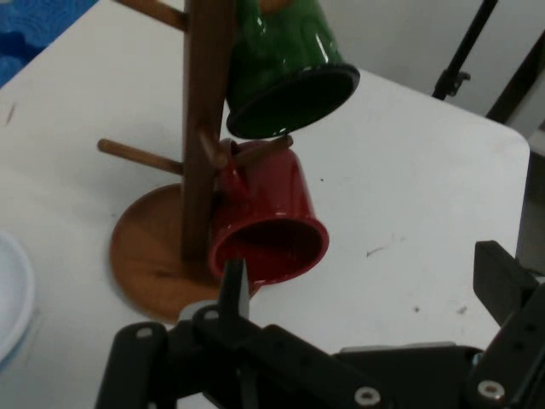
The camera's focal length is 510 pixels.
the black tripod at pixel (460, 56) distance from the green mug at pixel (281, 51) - 59.4 cm.
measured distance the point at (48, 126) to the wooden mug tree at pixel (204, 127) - 31.3 cm.
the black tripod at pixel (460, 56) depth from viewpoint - 79.3 cm.
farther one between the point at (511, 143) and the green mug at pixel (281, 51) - The point at (511, 143).
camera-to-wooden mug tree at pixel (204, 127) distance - 31.8 cm.
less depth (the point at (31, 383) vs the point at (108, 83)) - The point at (31, 383).
